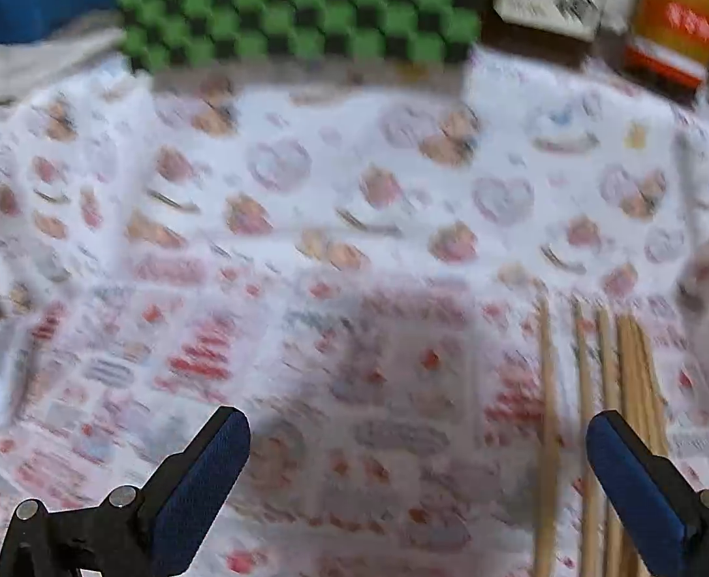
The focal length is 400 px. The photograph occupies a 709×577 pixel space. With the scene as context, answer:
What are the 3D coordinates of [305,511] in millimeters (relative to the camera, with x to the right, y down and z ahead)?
(-24, 95, 153)

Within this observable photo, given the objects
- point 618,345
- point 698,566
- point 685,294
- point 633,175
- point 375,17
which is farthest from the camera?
point 685,294

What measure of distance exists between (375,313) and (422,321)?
2.9 cm

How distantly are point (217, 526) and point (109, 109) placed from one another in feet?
0.779

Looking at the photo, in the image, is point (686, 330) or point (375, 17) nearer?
point (375, 17)

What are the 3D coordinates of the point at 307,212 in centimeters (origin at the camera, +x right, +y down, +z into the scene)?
(-2.9, -4.6, 24.1)

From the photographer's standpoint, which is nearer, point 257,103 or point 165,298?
point 257,103

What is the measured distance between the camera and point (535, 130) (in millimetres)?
188

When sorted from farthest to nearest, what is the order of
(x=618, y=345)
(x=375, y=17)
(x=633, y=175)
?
1. (x=618, y=345)
2. (x=633, y=175)
3. (x=375, y=17)

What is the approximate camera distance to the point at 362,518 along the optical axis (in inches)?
5.94

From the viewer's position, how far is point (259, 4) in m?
0.141

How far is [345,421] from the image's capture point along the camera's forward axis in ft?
0.615

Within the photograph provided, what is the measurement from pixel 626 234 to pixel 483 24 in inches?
6.47

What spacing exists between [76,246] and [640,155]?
1.352 ft

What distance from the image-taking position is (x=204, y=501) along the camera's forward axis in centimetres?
8.0

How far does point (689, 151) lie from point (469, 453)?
0.729 ft

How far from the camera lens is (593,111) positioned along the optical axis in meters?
0.173

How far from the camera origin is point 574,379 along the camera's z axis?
201mm

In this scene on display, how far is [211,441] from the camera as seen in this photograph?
9.0 centimetres

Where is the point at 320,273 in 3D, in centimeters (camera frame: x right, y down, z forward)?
(-2.3, -1.0, 26.8)

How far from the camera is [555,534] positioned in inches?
5.39

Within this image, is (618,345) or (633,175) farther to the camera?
(618,345)

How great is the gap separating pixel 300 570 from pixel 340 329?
13.5 cm
